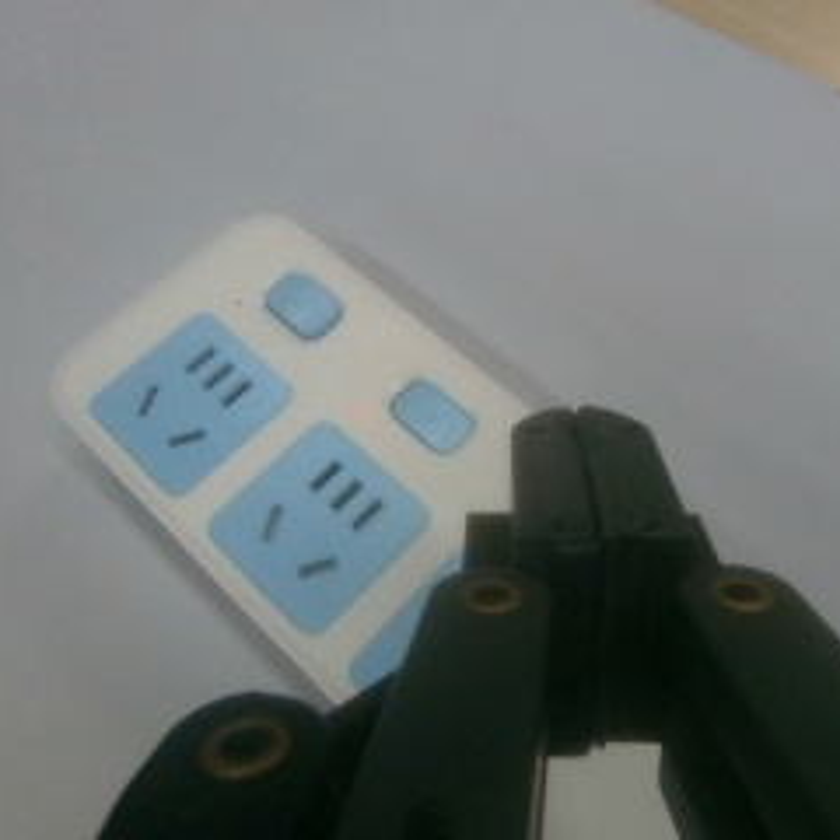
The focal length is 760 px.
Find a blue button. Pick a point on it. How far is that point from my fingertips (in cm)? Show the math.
Where the fingertips would meet: at (566, 464), depth ≈ 11.2 cm
Blue button: at (435, 414), depth ≈ 16.6 cm
Forward = object depth - fingertip depth = 16.6 - 11.2 = 5.4 cm
Right of the fingertips ≈ -2.4 cm
Down from the fingertips ≈ -0.8 cm
Straight-line distance = sqrt(forward^2 + right^2 + down^2) = sqrt(5.4^2 + (-2.4)^2 + (-0.8)^2) = 6.0 cm
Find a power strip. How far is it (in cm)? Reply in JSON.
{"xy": [222, 456], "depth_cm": 16.2}
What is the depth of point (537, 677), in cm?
6.2
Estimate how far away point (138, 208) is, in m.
0.228
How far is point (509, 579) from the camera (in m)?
0.076
